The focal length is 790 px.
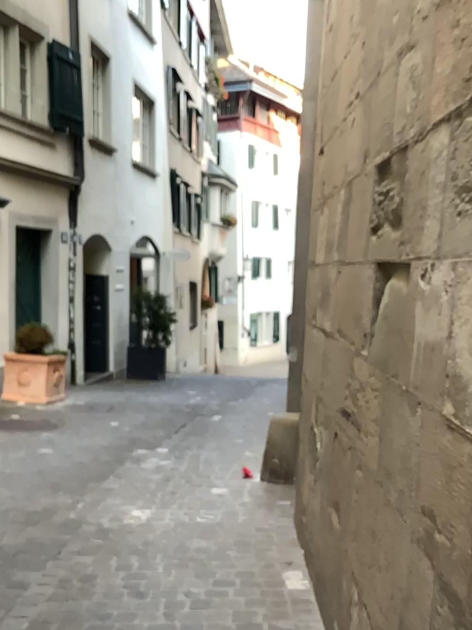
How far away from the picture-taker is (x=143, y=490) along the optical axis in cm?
490

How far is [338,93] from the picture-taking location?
3.50 m

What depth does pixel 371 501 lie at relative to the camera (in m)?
2.15

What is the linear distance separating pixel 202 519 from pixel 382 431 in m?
2.41

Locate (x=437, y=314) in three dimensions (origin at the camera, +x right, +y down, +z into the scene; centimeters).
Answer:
(42, 0, 163)

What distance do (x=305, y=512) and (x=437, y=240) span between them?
2218 millimetres

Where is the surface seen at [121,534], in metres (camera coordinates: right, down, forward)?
(-0.58, 1.12, 4.01)

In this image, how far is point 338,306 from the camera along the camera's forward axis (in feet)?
10.4

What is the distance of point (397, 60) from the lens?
2265 millimetres

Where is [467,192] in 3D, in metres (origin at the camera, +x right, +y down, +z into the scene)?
(0.45, -0.24, 1.54)

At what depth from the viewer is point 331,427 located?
3.13 meters

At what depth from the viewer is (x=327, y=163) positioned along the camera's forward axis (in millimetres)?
3712

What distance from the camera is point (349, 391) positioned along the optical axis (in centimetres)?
272

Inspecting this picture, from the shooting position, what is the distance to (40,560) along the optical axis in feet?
11.9
